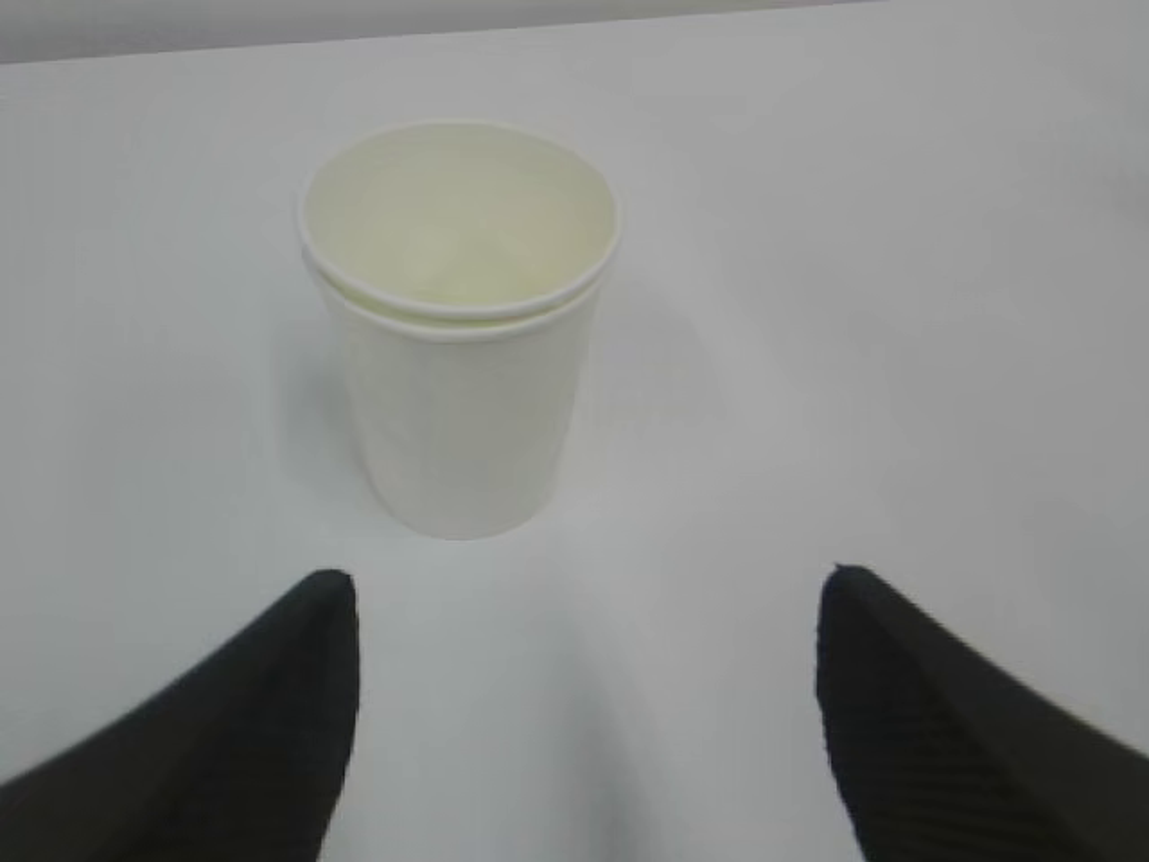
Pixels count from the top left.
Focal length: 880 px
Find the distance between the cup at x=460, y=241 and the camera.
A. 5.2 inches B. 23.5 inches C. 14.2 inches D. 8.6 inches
D.
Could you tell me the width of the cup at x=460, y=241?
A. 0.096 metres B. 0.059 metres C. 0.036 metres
B.
